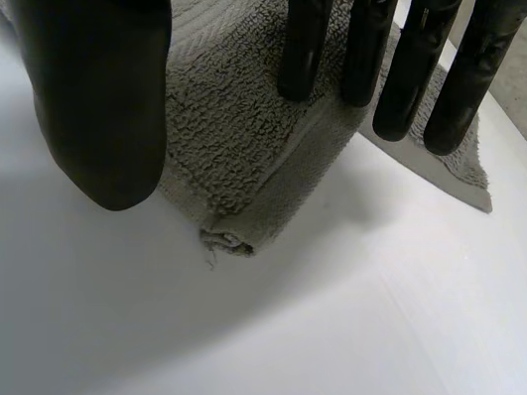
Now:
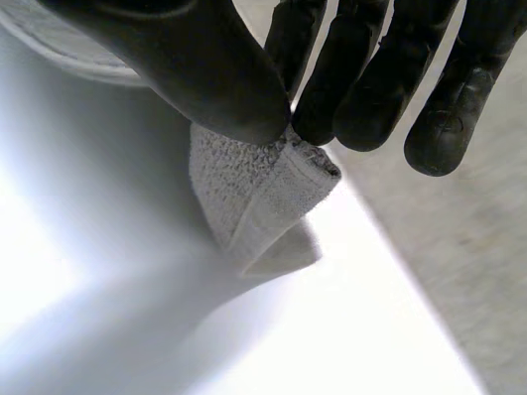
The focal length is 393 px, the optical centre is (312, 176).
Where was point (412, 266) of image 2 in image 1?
out of view
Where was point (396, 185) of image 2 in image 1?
out of view
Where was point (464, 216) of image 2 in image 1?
out of view
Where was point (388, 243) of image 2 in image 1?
out of view
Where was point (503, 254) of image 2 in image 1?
out of view
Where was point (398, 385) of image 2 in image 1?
out of view
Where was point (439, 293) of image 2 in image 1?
out of view
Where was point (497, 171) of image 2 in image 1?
out of view
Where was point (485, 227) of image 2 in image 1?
out of view
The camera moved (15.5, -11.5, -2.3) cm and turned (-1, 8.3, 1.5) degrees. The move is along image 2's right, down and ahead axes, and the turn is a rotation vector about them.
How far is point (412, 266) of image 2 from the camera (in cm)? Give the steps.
Same point in image 1: out of view, so can't triangulate
Estimated depth ≈ 63.6 cm
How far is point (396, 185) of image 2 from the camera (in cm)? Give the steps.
Same point in image 1: out of view, so can't triangulate
Estimated depth ≈ 63.4 cm
